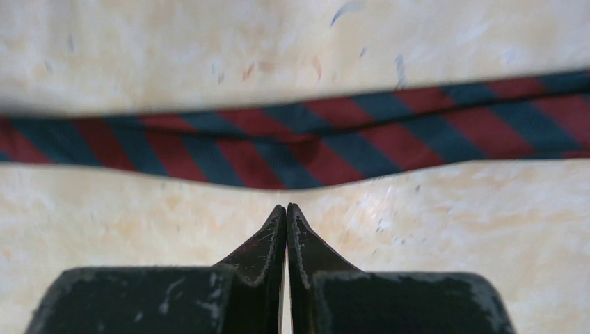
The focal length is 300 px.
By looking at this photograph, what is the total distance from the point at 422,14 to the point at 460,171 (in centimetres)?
10.7

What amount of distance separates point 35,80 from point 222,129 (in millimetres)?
142

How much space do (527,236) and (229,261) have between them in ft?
0.764

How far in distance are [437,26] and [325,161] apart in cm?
11.0

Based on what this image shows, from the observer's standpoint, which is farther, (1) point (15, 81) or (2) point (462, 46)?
(1) point (15, 81)

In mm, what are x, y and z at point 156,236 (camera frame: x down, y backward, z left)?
(55, -243, 113)

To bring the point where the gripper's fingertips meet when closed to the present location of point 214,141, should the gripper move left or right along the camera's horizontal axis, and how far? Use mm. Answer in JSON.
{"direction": "left", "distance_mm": 54}

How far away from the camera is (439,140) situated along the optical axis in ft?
0.648

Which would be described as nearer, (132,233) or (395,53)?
(395,53)

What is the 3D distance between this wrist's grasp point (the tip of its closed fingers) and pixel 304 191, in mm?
74

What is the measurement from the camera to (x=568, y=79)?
18.6 centimetres

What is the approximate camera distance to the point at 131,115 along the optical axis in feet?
0.712

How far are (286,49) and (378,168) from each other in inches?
3.97

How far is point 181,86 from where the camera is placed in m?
0.209

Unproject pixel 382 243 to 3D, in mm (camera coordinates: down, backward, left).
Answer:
(56, -228, -66)

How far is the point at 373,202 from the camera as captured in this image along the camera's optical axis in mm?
220

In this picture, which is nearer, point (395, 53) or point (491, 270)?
point (395, 53)

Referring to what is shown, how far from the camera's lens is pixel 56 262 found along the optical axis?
0.848ft

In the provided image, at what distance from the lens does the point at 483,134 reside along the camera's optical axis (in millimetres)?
194

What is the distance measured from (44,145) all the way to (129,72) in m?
0.089

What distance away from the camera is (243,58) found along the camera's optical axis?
200mm

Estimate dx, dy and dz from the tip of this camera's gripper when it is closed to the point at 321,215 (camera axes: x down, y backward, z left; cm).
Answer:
(1.4, -7.7, -2.4)

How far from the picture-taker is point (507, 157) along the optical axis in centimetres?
20.1

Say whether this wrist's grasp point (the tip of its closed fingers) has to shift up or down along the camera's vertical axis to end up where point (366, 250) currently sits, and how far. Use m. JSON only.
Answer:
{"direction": "down", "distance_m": 0.042}

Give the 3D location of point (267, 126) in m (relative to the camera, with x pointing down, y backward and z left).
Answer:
(-0.029, -0.210, 0.019)
